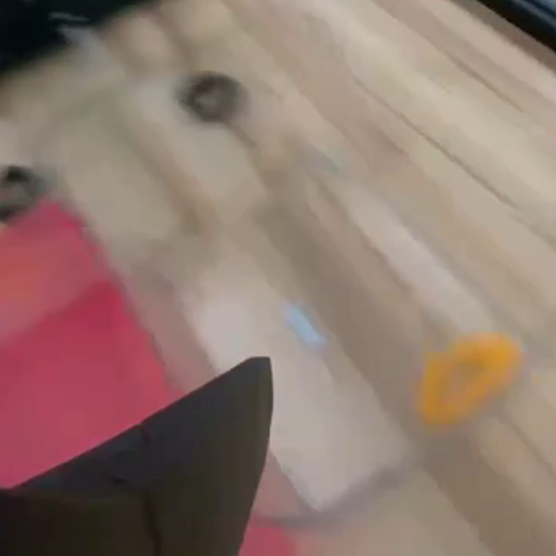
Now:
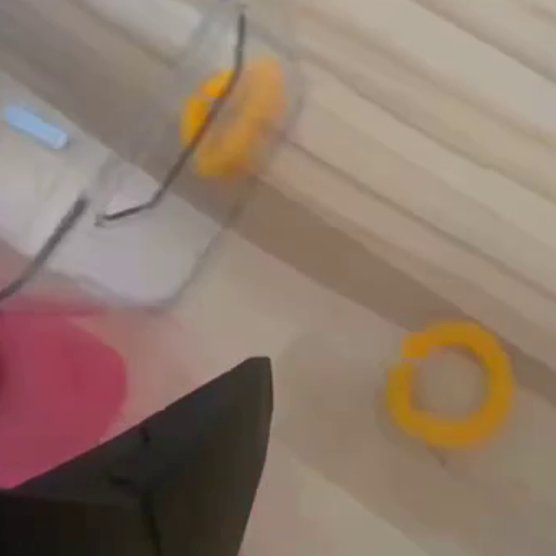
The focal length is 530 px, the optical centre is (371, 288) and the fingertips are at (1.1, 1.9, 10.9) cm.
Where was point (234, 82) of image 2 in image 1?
[475, 356]
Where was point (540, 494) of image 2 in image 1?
out of view
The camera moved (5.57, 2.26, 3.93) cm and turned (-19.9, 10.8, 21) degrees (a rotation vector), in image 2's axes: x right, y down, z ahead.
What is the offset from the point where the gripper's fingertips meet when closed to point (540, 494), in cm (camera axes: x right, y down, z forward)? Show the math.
Match in image 1: out of view, so can't triangulate
Depth: about 22.7 cm
Right of the camera = (x - centre x) * depth / focal length = (540 - 371) * 22.7 / 530 = 7.2 cm
Down from the camera = (y - centre y) * depth / focal length = (494 - 288) * 22.7 / 530 = 8.8 cm
Offset = (right, down, depth) - fingertips = (7.2, 8.8, 22.7) - (1.1, 1.9, 10.9) = (6.1, 6.9, 11.8) cm
Between the fingers? no
